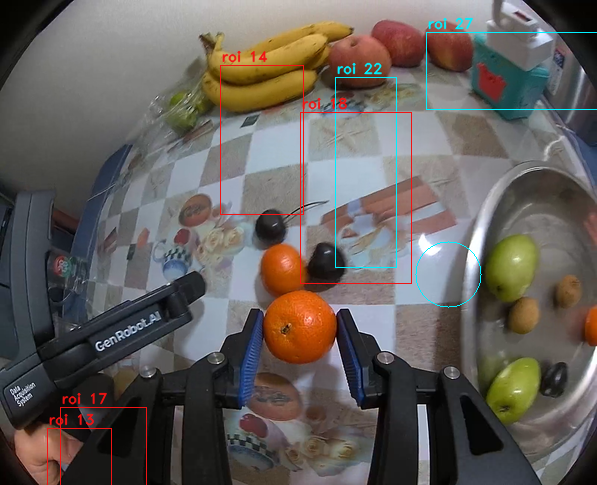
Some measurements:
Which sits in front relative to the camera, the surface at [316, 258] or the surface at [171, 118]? That's the surface at [316, 258].
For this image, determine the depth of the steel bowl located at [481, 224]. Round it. Approximately 11 centimetres.
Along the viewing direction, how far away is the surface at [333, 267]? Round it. It's 15 centimetres away.
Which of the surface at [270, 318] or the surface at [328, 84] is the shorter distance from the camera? Looks like the surface at [270, 318].
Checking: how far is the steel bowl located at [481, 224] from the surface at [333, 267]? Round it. I'd say 10 centimetres.
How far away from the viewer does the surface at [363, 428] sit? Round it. 12 centimetres.
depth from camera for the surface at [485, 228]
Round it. Roughly 11 centimetres.
